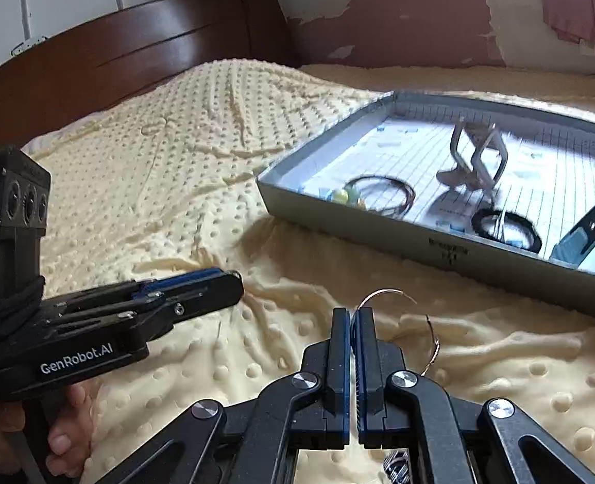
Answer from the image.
Question: The wooden headboard located at [111, 53]: how much farther than the white stand located at [477, 159]?
A) 76.8 inches B) 19.6 inches C) 38.8 inches
Answer: B

Question: Give the depth of the spot at [171, 109] relative to the camera.
A) 44.5 inches B) 20.9 inches C) 4.6 inches D) 9.8 inches
Answer: B

Question: how far between the white stand located at [477, 159] and the spot at [583, 128]
A) 4.5 inches B) 7.7 inches
Answer: B

